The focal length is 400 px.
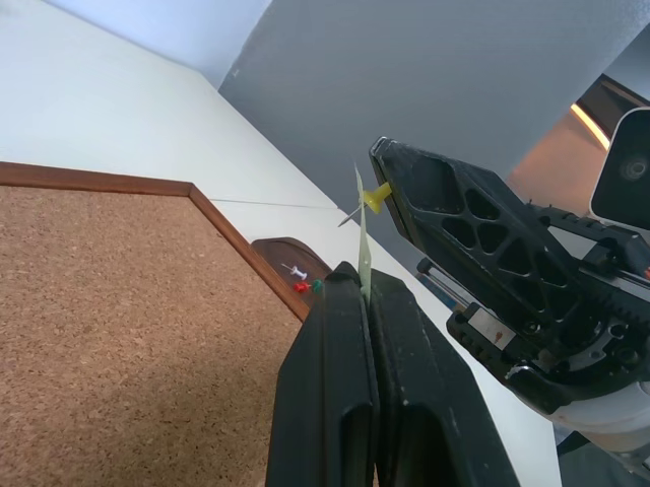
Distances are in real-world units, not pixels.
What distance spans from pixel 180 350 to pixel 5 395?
2.73 inches

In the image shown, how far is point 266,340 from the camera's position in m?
0.235

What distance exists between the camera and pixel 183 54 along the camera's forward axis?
2.275ft

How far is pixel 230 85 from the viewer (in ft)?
2.671

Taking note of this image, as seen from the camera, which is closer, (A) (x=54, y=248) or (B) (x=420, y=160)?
(B) (x=420, y=160)

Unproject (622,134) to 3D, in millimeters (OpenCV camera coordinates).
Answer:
(111, -41, 148)

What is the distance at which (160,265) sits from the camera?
22.8 centimetres

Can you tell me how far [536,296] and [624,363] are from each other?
0.109 ft

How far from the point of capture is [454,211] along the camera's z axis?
10.4 cm

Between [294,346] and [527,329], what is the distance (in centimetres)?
8.5

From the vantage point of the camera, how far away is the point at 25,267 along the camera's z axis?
169 millimetres

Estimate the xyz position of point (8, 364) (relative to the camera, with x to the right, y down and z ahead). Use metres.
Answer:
(-0.109, 0.041, 0.135)

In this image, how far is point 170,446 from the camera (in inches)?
5.85

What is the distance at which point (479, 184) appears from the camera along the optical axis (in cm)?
10.4

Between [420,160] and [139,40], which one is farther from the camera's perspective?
[139,40]

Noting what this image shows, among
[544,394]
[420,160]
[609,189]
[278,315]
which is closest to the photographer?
[420,160]

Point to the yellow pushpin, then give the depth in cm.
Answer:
(376,196), 10.3 cm
